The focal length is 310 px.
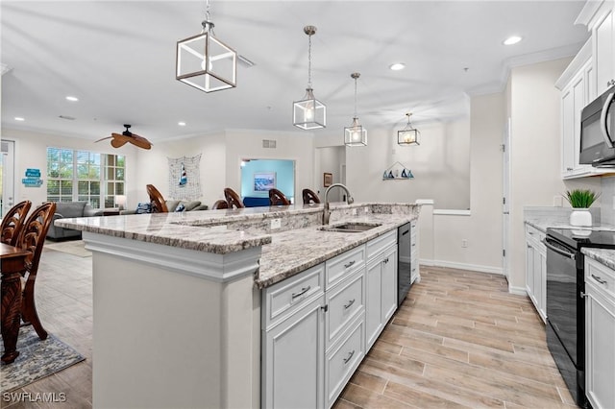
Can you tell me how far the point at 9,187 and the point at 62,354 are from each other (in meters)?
6.86

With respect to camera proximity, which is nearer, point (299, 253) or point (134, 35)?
point (299, 253)

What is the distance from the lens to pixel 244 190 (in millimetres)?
10859

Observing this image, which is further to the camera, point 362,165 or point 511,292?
point 362,165

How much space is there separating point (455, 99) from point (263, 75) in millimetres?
3102

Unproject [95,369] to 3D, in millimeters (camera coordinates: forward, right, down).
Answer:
(1344, -923, 718)

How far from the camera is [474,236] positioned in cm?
465

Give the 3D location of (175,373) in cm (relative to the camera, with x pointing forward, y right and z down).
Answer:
(101, -43, 56)

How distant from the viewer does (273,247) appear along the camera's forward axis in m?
1.70

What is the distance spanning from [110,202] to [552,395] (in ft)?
33.5

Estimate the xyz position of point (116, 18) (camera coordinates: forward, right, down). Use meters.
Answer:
(2.69, -1.66, -1.62)

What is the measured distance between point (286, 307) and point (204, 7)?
2511 mm

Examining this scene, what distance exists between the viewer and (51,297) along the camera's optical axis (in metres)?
3.37

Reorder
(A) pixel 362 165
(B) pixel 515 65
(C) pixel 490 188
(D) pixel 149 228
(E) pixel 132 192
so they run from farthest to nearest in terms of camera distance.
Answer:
(E) pixel 132 192 > (A) pixel 362 165 > (C) pixel 490 188 > (B) pixel 515 65 > (D) pixel 149 228

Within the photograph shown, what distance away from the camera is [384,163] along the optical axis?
274 inches

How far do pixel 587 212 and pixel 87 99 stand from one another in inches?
260

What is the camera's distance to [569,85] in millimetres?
2943

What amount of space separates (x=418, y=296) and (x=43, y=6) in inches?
175

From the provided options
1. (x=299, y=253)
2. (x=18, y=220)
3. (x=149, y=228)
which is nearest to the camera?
(x=149, y=228)

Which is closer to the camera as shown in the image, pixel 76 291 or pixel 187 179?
pixel 76 291

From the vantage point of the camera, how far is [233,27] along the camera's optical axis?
282 centimetres

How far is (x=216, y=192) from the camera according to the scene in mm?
7625

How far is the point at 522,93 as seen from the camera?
345 centimetres
